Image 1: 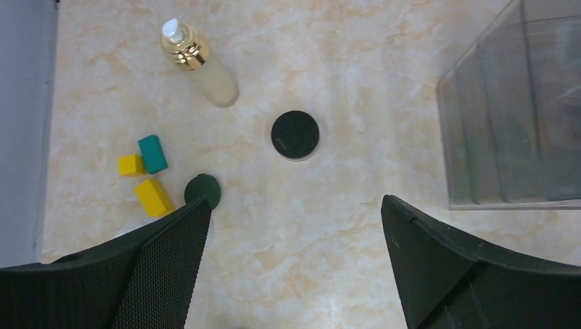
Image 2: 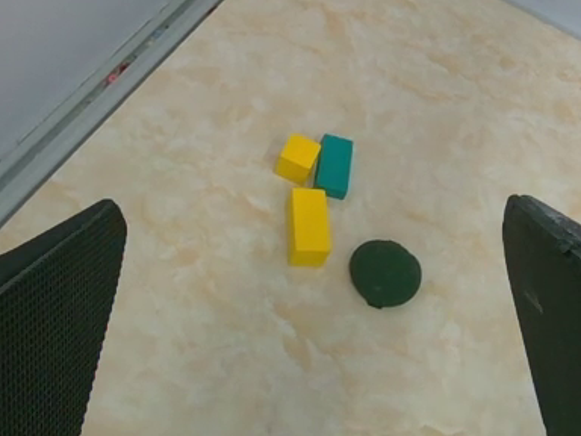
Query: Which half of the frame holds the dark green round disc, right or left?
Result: right
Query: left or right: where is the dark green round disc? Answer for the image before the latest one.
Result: left
